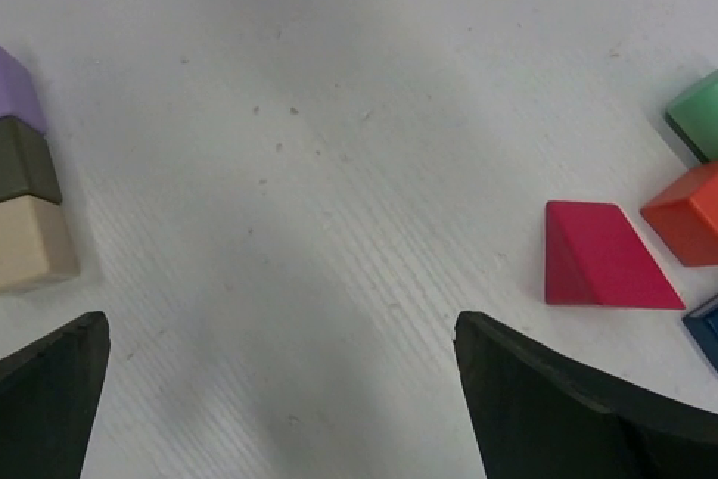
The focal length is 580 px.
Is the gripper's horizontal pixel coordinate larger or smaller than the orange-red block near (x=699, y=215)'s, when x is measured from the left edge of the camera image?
smaller
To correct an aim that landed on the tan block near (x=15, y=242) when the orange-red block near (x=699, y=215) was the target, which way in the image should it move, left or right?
right
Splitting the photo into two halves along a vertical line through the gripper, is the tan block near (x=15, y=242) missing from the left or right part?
right
